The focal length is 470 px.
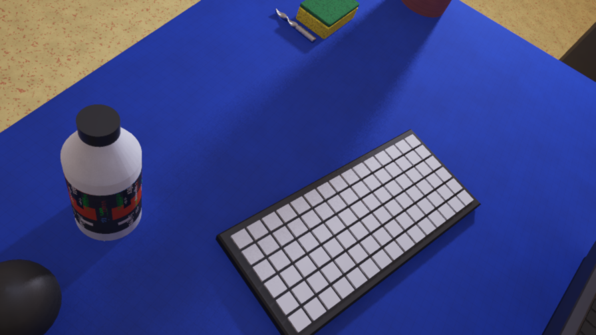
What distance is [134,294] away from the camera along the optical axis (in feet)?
1.38

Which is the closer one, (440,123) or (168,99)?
(168,99)

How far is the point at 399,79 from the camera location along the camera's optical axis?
685 mm

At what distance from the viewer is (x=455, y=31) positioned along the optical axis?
79.5 cm

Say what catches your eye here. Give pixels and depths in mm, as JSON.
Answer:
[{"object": "bottle", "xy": [103, 174], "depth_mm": 357}, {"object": "keyboard", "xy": [345, 232], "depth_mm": 495}, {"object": "sponge", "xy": [326, 14], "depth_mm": 675}]

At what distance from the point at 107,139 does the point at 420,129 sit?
0.43 m

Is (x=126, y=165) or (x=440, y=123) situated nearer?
(x=126, y=165)

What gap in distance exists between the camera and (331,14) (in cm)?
67.9

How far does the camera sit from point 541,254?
0.57 m

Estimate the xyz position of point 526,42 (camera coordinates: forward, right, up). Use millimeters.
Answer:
(837, 409, 223)

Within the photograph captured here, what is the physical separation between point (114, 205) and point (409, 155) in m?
0.35

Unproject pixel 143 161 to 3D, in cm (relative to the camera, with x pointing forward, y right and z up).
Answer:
(49.6, -16.4, 0.7)

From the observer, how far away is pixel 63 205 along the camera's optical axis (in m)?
0.45

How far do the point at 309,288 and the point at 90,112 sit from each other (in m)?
0.25

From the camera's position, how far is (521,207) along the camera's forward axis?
608mm

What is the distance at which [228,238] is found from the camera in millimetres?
459

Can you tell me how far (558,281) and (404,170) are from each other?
225mm

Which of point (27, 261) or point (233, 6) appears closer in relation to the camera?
point (27, 261)
